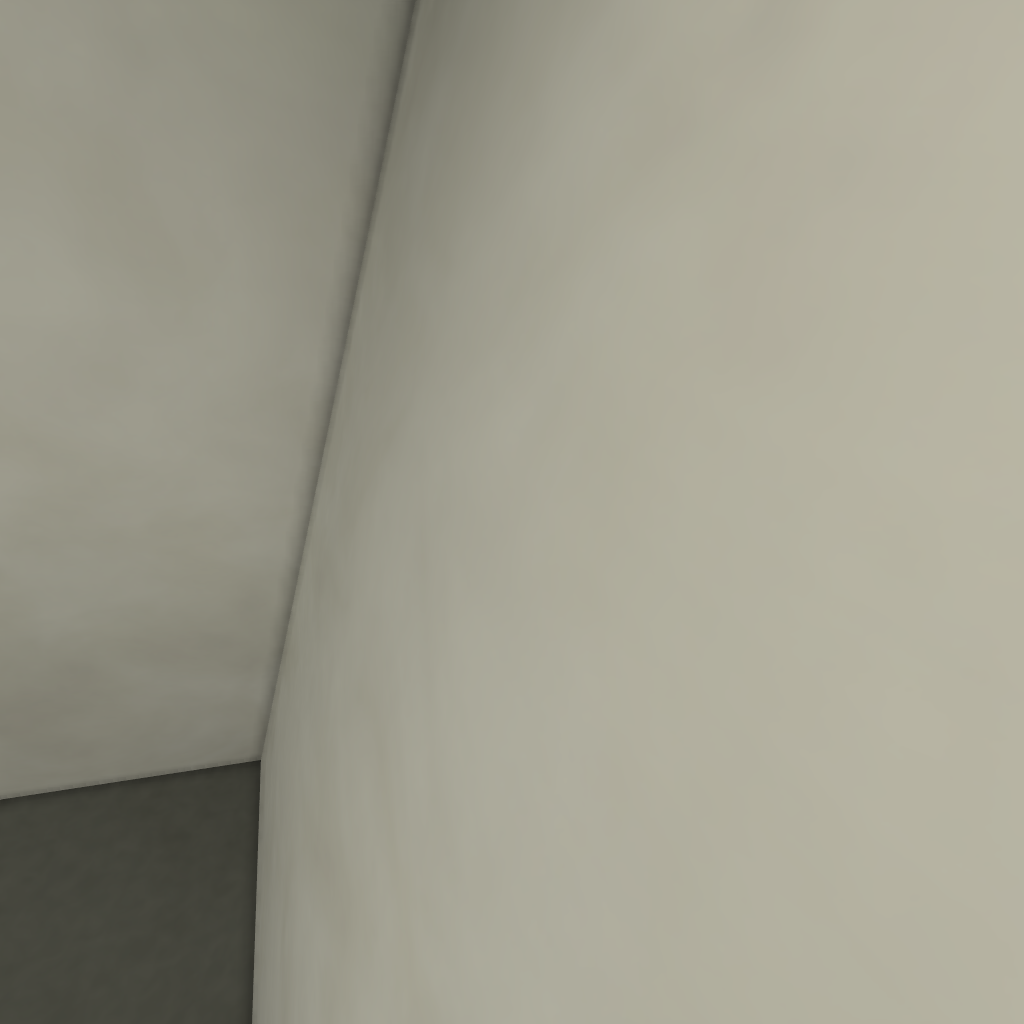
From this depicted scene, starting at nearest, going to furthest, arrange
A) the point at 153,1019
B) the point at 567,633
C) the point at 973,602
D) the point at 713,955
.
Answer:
the point at 973,602
the point at 713,955
the point at 567,633
the point at 153,1019

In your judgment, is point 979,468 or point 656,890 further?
point 656,890

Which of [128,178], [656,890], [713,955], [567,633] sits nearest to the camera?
[713,955]

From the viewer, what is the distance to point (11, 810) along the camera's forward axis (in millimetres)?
1354

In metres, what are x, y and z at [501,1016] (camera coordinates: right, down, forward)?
(-0.006, 0.267, 0.251)

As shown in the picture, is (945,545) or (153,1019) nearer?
(945,545)

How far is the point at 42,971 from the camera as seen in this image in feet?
3.80

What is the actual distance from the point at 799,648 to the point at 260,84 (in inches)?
35.29

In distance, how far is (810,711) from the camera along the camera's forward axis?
13.3 centimetres

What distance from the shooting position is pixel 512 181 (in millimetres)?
328

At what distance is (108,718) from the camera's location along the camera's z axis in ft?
4.27

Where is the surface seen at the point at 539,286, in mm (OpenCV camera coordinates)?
(16, -135, 284)

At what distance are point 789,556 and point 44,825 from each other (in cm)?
206.6

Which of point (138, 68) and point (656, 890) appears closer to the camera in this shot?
point (656, 890)

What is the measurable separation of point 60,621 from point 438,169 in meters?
1.25

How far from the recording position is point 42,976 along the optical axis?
115.2 cm

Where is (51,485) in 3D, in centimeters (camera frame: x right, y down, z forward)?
(-84.5, -4.9, 87.0)

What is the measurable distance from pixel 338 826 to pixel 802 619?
0.67 m

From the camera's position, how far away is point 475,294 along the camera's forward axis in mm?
367

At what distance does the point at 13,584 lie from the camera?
3.168 feet

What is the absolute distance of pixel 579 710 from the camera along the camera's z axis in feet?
0.71

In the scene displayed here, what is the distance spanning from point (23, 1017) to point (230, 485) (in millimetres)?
1346

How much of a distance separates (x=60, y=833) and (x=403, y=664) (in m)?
1.69
